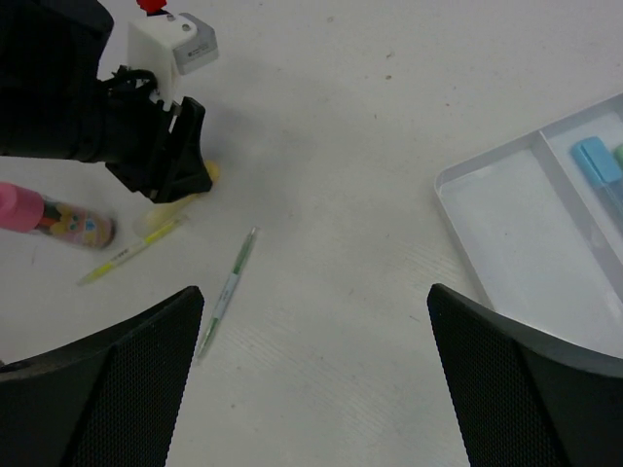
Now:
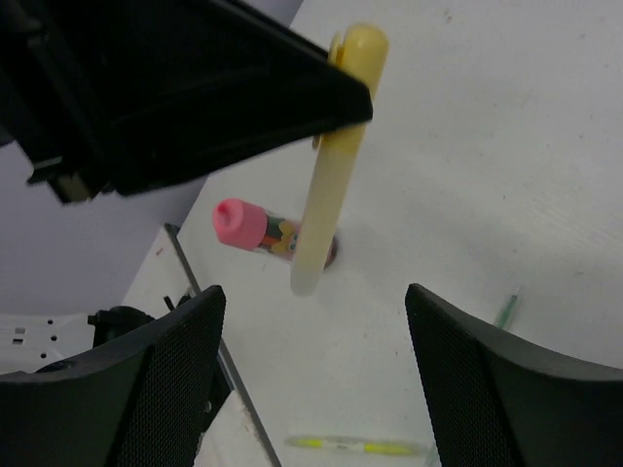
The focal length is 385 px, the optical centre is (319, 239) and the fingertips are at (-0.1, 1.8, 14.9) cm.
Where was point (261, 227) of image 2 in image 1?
[38, 210]
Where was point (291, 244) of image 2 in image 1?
[71, 224]
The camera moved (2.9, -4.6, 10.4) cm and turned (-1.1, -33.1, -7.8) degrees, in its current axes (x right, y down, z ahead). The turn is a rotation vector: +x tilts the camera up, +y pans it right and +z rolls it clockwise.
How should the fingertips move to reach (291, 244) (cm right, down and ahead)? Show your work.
Match in image 1: (71, 224)
Lens distortion: small
With the camera's turn undone = (71, 224) rotated by (1.1, 33.1, 7.8) degrees = (324, 205)
Shift in y = 205 - 244 = -39 px
Pixels from centre = 205 - 239 = -34 px
Depth = (focal length * move down - pixels from centre * move ahead) / shift = (385 * (-4.6) - (-34) * 10.4) / (-39) = (-1771 - (-353.6)) / (-39) = -1417.4 / (-39) = 36.3 cm
Right of the camera = (x - centre x) * depth / focal length = (291 - 319) * 36.3 / 385 = -2.6 cm
Down from the camera = (y - centre y) * depth / focal length = (244 - 239) * 36.3 / 385 = 0.5 cm
From the fingertips = (right, down, depth) - fingertips = (-2.6, 0.5, 36.3) - (-0.1, 1.8, 14.9) = (-2.5, -1.3, 21.4) cm
Between the fingers? no
